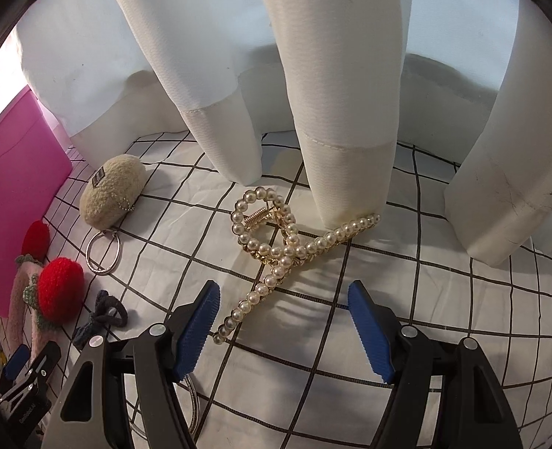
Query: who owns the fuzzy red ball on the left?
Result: can't tell from the photo
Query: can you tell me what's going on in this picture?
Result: a pearl-beaded accessory lies on a white surface with a grid of dark lines, with black gripper fingers in front, fuzzy pieces and a metal ring off to the left, and big pale tapered shapes behind.
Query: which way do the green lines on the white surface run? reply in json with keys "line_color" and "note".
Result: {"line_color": "black", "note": "the lines aren't green, they're dark and cross each other to form a grid"}
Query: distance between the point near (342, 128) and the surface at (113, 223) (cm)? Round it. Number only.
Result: 19
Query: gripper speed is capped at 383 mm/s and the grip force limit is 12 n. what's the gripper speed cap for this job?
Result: 383 mm/s
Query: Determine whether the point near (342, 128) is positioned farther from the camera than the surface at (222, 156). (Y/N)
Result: N.
